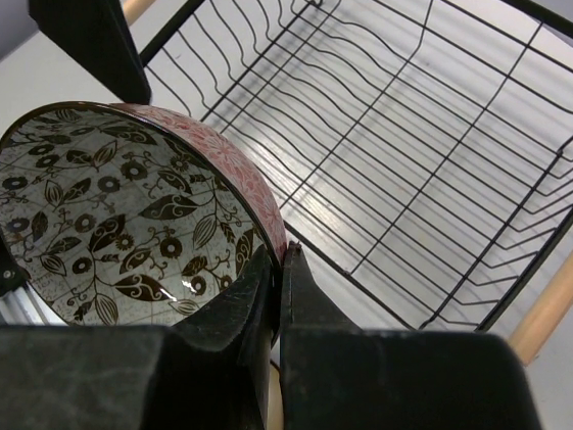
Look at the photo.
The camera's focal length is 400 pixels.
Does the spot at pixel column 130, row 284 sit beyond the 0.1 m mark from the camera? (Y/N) Y.
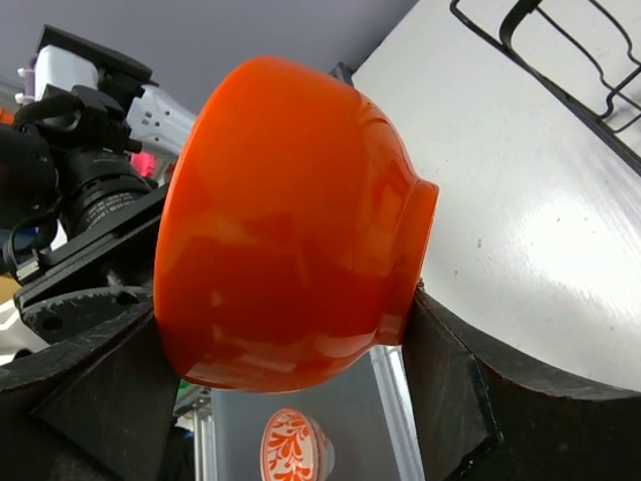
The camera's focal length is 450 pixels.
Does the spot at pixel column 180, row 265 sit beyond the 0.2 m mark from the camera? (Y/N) N.
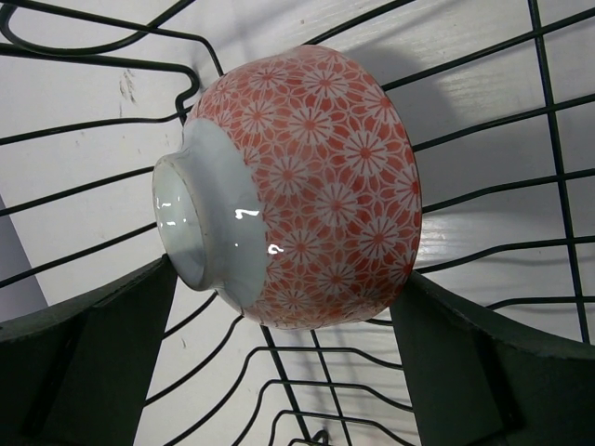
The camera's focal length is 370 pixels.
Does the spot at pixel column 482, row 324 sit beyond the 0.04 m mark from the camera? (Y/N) Y.
